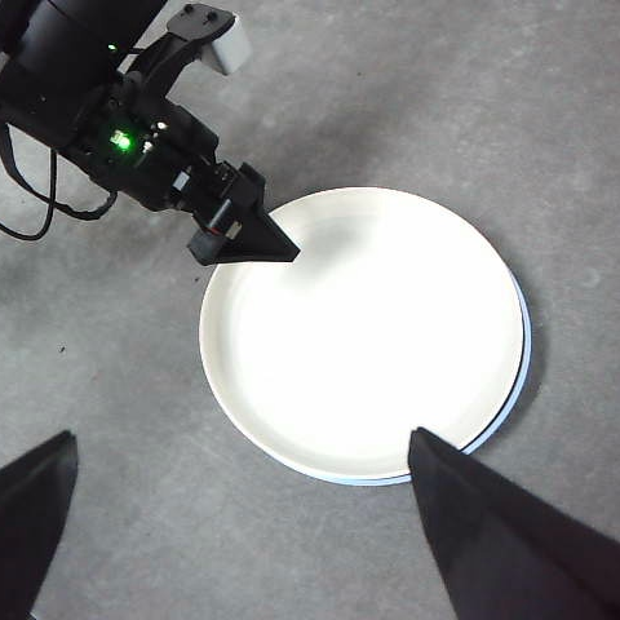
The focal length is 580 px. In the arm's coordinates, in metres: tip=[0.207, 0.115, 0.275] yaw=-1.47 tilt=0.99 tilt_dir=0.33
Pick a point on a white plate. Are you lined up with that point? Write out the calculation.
White plate: at (394, 330)
Where the gripper would land if lowered vertically: (382, 601)
Gap right in the image ≈ 0.029 m
Gap up in the image ≈ 0.161 m
Image right, in the arm's axes = (cos(yaw), sin(yaw)) = (cos(-1.47), sin(-1.47)) = (0.101, -0.995)
Image up, in the arm's axes = (-sin(yaw), cos(yaw)) = (0.995, 0.101)
Move = gap right · image right + gap up · image up = 0.029 · (0.101, -0.995) + 0.161 · (0.995, 0.101) = (0.163, -0.013) m
New position = tip + move = (0.207, 0.115) + (0.163, -0.013) = (0.370, 0.102) m
Distance to move = √(0.163² + (-0.013)²) = 0.164 m
Lined up (within 0.02 m)? 0.164 ≥ 0.02, so no
